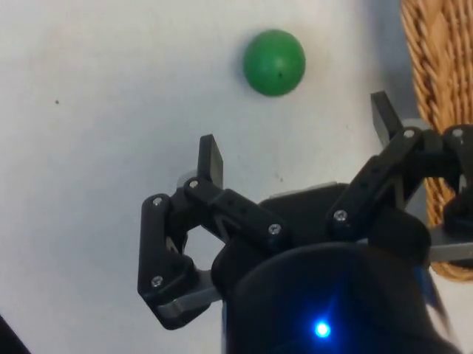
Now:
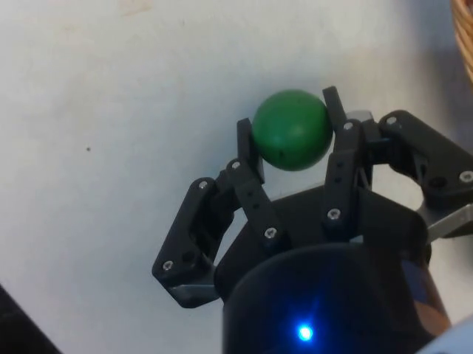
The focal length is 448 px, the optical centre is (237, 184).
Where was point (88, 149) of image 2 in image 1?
[57, 102]
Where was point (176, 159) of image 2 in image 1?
[143, 119]
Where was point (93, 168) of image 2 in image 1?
[60, 122]
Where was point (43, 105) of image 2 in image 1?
[17, 55]
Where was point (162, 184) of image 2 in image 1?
[128, 143]
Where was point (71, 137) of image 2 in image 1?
[41, 89]
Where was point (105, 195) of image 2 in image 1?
[69, 150]
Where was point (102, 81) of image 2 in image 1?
[79, 36]
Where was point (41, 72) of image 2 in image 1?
[18, 21]
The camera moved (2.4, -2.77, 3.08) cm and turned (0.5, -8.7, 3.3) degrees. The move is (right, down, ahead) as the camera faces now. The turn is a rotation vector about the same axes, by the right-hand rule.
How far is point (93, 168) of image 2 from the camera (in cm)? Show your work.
In image 1: (60, 122)
Lens distortion: small
With the camera's turn undone = (60, 122) rotated by (-0.5, 8.7, -3.3) degrees = (132, 137)
Parallax in x = 132 - 93 = 39 px
Pixels from centre = 132 - 237 = -105 px
Depth = (focal length × move right - pixels from centre × move ahead) / parallax = (448 × 2.4 - (-105) × 3.08) / 39 = (1075.2 - (-323.4)) / 39 = 1398.6 / 39 = 35.9 cm
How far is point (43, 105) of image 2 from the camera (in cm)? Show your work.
In image 1: (17, 55)
Lens distortion: small
With the camera's turn undone = (17, 55) rotated by (-0.5, 8.7, -3.3) degrees = (90, 77)
Parallax in x = 90 - 43 = 47 px
Pixels from centre = 90 - 237 = -147 px
Depth = (focal length × move right - pixels from centre × move ahead) / parallax = (448 × 2.4 - (-147) × 3.08) / 47 = (1075.2 - (-452.76)) / 47 = 1527.96 / 47 = 32.5 cm
